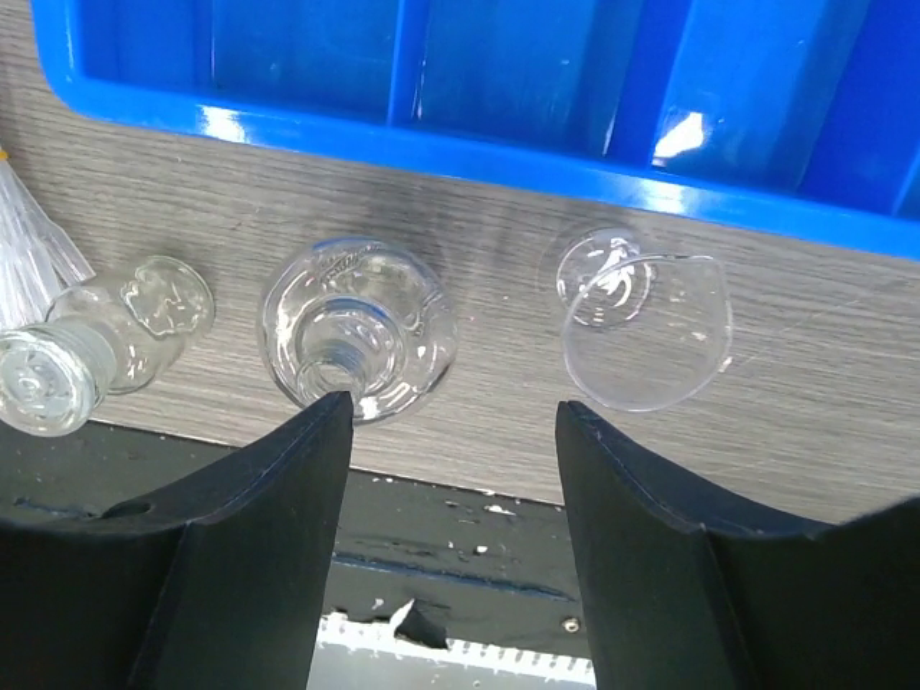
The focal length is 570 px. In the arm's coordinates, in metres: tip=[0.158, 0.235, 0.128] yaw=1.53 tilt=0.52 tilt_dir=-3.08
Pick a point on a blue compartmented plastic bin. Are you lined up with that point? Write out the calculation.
Blue compartmented plastic bin: at (749, 114)
Going straight down, the gripper lands at: (470, 295)
Offset right in the image ~ 0.110 m
Offset up in the image ~ 0.079 m
Image right, in the arm's axes = (cos(yaw), sin(yaw)) = (cos(1.53), sin(1.53)) = (0.041, 0.999)
Image up, in the arm's axes = (-sin(yaw), cos(yaw)) = (-0.999, 0.041)
Move = offset right * image right + offset up * image up = 0.110 * (0.041, 0.999) + 0.079 * (-0.999, 0.041) = (-0.074, 0.113) m
New position = tip + move = (0.158, 0.235) + (-0.074, 0.113) = (0.084, 0.348) m
Length of the move = sqrt((-0.074)**2 + 0.113**2) = 0.135 m
Lined up (within 0.02 m)? 0.135 >= 0.02, so no
